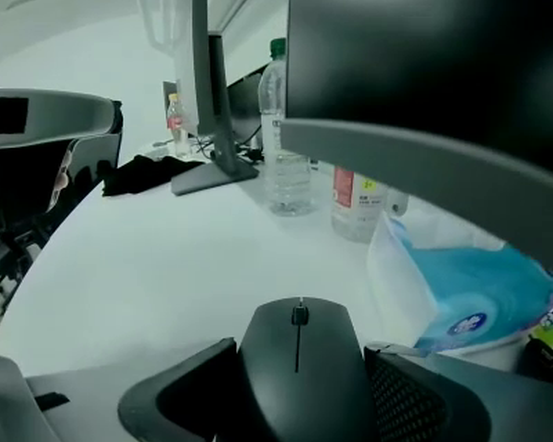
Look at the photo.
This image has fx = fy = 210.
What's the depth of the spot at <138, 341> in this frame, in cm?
13.3 cm

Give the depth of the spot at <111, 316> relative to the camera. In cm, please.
15.4 cm

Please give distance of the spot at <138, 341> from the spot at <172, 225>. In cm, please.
18.8 cm

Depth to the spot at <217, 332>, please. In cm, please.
13.9 cm

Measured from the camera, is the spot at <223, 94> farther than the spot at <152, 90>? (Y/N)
N

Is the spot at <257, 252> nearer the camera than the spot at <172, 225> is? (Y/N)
Y

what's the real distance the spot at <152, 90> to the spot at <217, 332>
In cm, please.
240.4 cm

